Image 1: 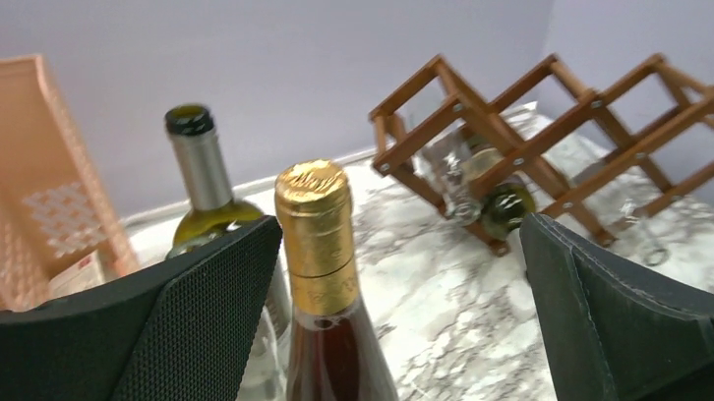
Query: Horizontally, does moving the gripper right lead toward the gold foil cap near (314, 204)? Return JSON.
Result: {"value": false}
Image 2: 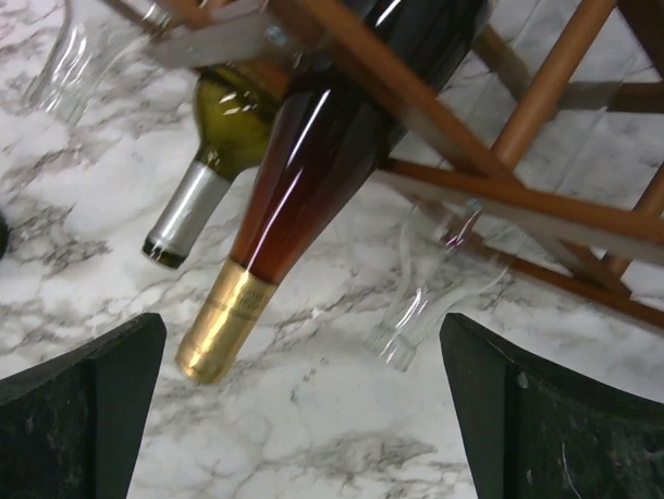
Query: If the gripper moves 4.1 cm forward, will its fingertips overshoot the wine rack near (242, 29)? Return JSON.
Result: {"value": false}
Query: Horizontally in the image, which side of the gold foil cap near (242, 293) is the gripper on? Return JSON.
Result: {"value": "right"}
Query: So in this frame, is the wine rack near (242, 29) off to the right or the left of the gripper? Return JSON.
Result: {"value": "left"}
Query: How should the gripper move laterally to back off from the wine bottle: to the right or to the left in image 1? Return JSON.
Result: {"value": "right"}
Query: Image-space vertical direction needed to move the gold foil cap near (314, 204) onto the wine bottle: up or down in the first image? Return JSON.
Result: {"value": "down"}
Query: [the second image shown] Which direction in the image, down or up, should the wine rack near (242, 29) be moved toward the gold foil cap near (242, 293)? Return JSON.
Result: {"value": "down"}
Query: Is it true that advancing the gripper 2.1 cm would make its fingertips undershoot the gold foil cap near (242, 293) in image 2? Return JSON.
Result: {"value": true}
